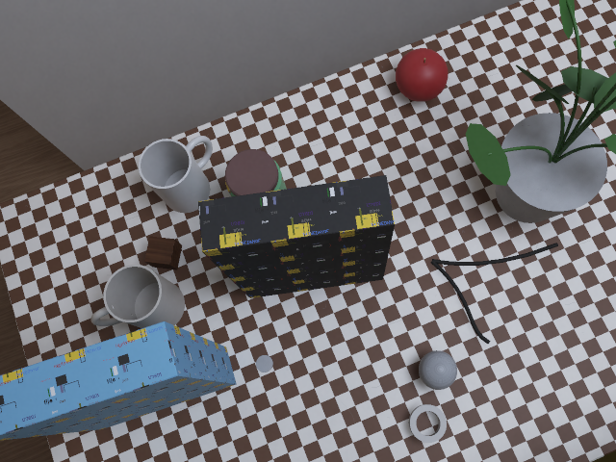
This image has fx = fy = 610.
**Question:** Compute the depth of the coin at pixel (264,363) in camera coordinates.
[a] 43.2 centimeters
[b] 171.2 centimeters
[c] 86.0 centimeters
**Answer:** c

**Question:** Looking at this photo, what's the depth of the mug at pixel (139,298)?
[a] 162.4 centimeters
[b] 89.7 centimeters
**Answer:** b

**Question:** What distance is the spot at pixel (529,203) from the camera at?
[a] 10.0 centimeters
[b] 76.8 centimeters
[c] 19.8 centimeters
[d] 39.0 centimeters
**Answer:** b

**Question:** Which of the spot at pixel (434,352) and the spot at pixel (615,59) is at the front, depth-wise?
[a] the spot at pixel (434,352)
[b] the spot at pixel (615,59)
**Answer:** a

